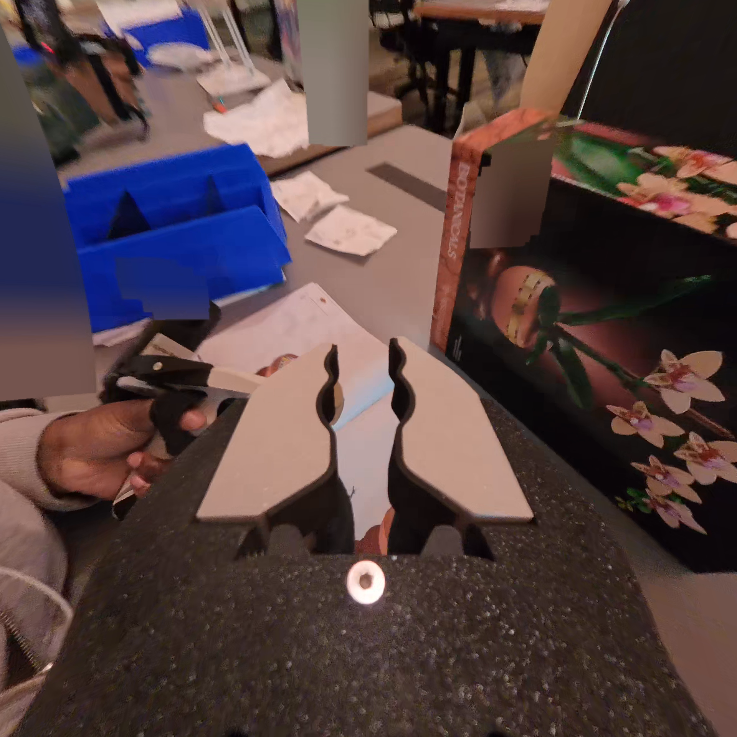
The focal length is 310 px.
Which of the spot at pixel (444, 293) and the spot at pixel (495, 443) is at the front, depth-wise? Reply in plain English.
The spot at pixel (444, 293) and the spot at pixel (495, 443) differ in depth, and the closer of them is the spot at pixel (495, 443).
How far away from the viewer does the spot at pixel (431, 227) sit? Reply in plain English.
The camera is separated from the spot at pixel (431, 227) by 18.2 inches.
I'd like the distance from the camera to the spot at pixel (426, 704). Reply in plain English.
From the viewpoint of this photo, the spot at pixel (426, 704) is 1.5 inches away.
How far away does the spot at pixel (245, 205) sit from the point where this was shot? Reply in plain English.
The depth of the spot at pixel (245, 205) is 19.5 inches.
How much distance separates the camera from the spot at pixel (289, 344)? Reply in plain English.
The spot at pixel (289, 344) is at a depth of 14.0 inches.
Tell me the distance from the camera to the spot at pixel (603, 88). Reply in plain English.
Along the camera's viewing axis, the spot at pixel (603, 88) is 8.3 inches out.
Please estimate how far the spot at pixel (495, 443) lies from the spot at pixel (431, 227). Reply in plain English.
The segment joining the spot at pixel (495, 443) and the spot at pixel (431, 227) has a length of 17.8 inches.
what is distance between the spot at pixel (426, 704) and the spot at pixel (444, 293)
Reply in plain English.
The distance of the spot at pixel (426, 704) from the spot at pixel (444, 293) is about 10.4 inches.
